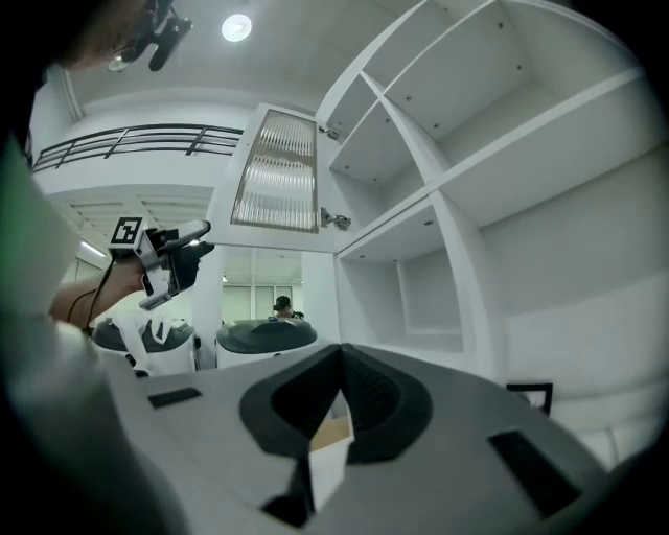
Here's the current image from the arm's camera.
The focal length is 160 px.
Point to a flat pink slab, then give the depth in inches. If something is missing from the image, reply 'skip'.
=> skip
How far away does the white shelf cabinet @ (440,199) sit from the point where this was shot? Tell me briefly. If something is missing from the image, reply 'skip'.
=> Roughly 7.1 inches from the viewpoint.
